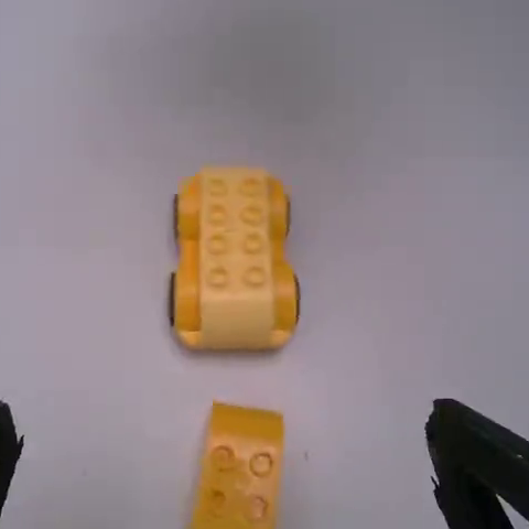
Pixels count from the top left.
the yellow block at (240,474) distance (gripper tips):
91 millimetres.
